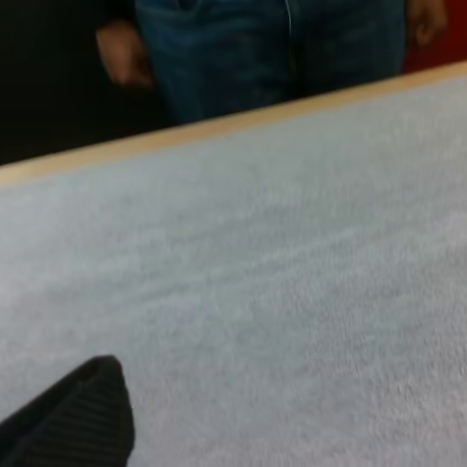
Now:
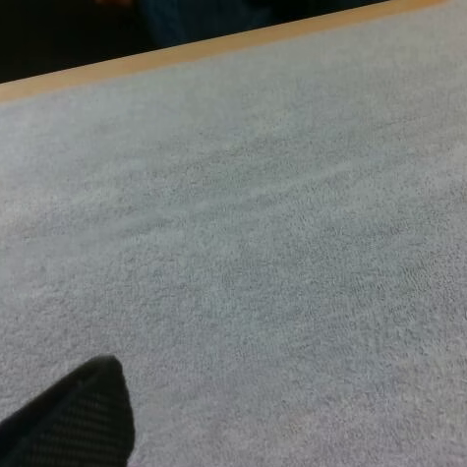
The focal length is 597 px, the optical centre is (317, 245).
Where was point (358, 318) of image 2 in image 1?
[361, 374]
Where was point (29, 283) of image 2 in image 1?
[58, 345]
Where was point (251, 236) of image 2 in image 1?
[262, 299]
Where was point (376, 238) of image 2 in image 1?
[377, 299]
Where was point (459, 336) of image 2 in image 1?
[455, 391]
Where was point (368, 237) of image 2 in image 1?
[370, 299]
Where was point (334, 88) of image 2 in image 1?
[338, 161]
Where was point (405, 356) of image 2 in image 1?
[405, 410]
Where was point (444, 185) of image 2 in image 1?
[440, 249]
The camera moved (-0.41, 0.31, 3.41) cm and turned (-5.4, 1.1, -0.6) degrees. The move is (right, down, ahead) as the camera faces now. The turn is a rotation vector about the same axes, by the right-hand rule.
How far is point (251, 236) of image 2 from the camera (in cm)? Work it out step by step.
Match in image 1: (262, 299)
Lens distortion: small
With the camera's turn undone = (262, 299) rotated by (5.4, -1.1, 0.6) degrees = (250, 242)
Shift in y = 242 - 236 = 6 px, too small to triangulate
Depth by eye ≈ 38.3 cm
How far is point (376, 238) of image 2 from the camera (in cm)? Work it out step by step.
Match in image 1: (377, 299)
Lens distortion: small
With the camera's turn undone = (377, 299) rotated by (5.4, -1.1, 0.6) degrees = (365, 243)
Shift in x = 365 - 376 = -11 px
Pixels from centre = 365 - 317 = 48 px
Depth = (focal length * move right - pixels from centre * move ahead) / shift = (597 * (-0.41) - 48 * 3.41) / (-11) = (-244.77 - 163.68) / (-11) = -408.45 / (-11) = 37.1 cm
